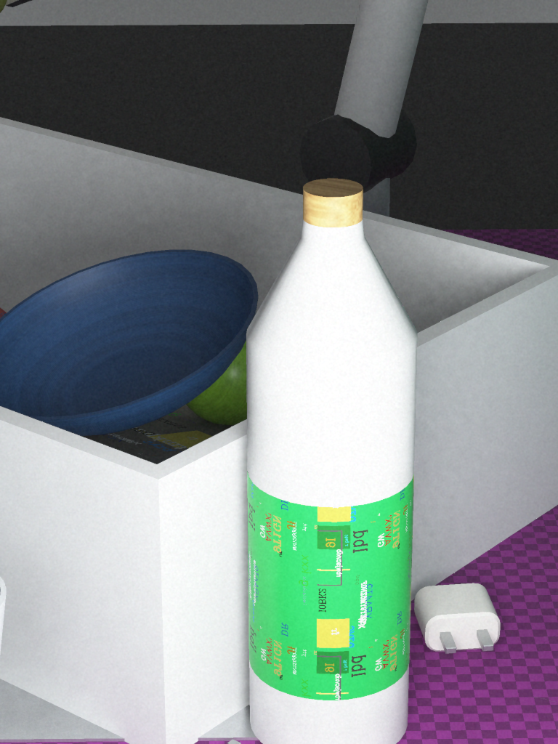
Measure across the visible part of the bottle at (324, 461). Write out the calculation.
Physical span ≈ 8.6 cm
Opposite edges: (248, 461), (413, 461)
Span in pixels = 413 - 248 = 165 px
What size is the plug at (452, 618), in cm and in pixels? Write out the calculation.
Physical span ≈ 4.7 cm
Opposite edges: (418, 621), (497, 616)
Span in pixels = √((497 - 418)² + (621 - 616)²) = 79 px
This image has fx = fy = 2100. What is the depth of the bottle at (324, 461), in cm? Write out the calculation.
Distance = focal length · physical span / span in pixels = 2100 · 8.6 / 165 = 109.5 cm
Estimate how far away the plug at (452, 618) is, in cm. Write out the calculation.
Distance = focal length · physical span / span in pixels = 2100 · 4.7 / 79 = 124.9 cm
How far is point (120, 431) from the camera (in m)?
1.30
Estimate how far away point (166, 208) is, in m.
1.56
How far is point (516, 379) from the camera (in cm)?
132.8
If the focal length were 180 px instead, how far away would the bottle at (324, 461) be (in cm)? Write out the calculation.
Distance = focal length · physical span / span in pixels = 180 · 8.6 / 165 = 9.4 cm
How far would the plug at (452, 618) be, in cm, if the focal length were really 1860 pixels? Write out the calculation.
Distance = focal length · physical span / span in pixels = 1860 · 4.7 / 79 = 110.7 cm
